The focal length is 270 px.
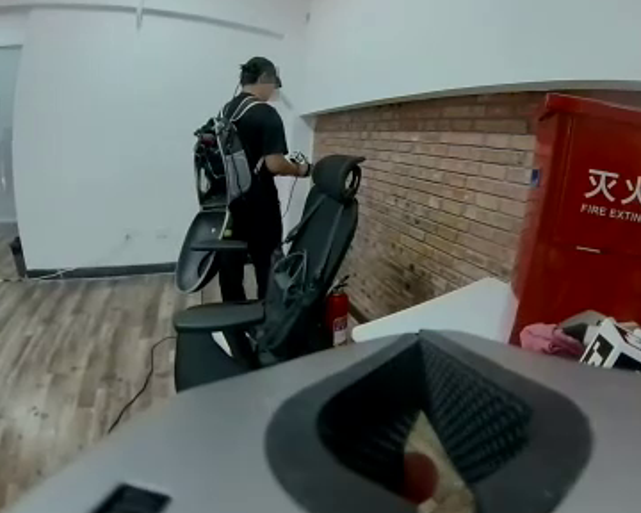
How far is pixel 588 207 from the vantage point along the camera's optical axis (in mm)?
246

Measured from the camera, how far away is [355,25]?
1.310m

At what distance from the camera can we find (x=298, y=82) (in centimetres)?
225.3

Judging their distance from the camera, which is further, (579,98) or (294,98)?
(294,98)

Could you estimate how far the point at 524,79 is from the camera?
0.504 metres

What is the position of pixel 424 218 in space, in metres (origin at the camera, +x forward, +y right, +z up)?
(1.183, 0.478, 0.171)

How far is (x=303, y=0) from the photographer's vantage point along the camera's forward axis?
192.6 cm

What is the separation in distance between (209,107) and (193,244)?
1546mm

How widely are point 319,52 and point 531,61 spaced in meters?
1.854

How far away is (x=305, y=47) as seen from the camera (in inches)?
83.43

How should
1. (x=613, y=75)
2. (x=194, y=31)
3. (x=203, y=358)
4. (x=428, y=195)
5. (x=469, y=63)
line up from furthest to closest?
(x=194, y=31) → (x=428, y=195) → (x=203, y=358) → (x=469, y=63) → (x=613, y=75)

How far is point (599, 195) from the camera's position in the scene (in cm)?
23.1

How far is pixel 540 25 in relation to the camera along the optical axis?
0.401 metres

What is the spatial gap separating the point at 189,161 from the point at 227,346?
1809mm

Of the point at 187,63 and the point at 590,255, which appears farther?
the point at 187,63

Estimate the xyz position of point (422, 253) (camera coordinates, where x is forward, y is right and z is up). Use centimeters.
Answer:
(122.6, 47.9, 0.1)

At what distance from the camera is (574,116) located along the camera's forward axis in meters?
0.220

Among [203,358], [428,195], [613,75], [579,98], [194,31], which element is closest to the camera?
[579,98]

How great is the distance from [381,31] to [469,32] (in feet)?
2.086

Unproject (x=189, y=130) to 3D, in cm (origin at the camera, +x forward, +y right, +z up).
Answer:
(212.8, -114.4, 97.1)

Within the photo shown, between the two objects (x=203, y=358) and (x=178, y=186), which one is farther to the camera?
(x=178, y=186)

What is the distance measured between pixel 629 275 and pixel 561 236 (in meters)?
0.132

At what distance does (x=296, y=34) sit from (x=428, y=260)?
7.786 feet
